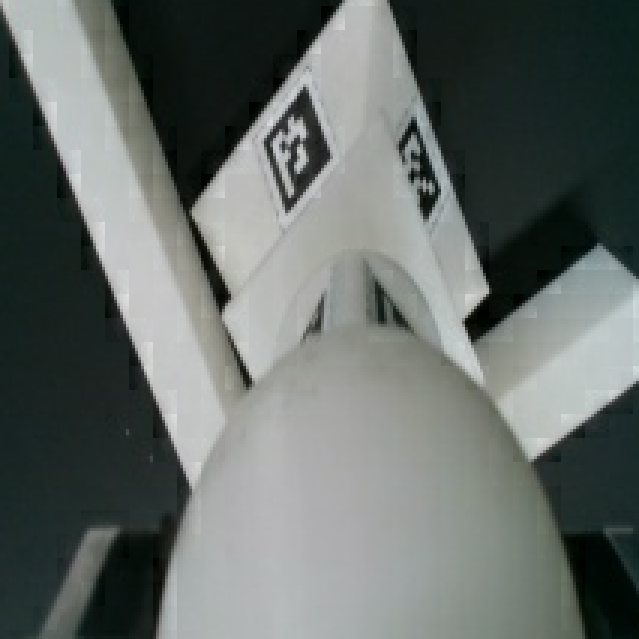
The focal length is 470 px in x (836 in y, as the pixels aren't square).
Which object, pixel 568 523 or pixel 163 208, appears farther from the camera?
pixel 568 523

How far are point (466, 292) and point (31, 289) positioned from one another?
0.180m

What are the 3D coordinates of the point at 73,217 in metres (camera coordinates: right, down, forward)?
(-0.099, -0.023, 0.193)

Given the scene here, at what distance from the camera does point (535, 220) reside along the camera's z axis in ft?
0.642

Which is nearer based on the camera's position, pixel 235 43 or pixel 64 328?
pixel 235 43

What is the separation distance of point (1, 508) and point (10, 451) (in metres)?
0.019

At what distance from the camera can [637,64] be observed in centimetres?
18.3

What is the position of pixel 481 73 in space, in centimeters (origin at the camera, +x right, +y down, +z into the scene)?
(6.3, -5.4, 18.3)

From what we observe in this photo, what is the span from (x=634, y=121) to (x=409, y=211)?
11.8 cm

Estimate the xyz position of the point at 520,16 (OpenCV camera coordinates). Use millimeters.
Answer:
(76, -64, 178)

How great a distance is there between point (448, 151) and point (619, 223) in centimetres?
7.5

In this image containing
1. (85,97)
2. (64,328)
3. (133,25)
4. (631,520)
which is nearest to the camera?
(85,97)

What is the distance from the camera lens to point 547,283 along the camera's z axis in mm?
202

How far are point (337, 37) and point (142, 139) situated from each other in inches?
2.83

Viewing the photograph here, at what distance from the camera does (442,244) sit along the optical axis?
0.187 metres

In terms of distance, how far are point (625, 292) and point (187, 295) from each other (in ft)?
0.525

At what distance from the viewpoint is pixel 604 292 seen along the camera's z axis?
18.0cm

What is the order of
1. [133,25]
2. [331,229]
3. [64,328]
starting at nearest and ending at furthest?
1. [331,229]
2. [133,25]
3. [64,328]

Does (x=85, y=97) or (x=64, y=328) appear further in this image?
(x=64, y=328)

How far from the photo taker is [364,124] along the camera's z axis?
6.67 inches

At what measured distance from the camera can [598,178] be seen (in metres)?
0.192

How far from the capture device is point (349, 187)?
130 millimetres

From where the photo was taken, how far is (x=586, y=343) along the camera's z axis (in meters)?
0.174
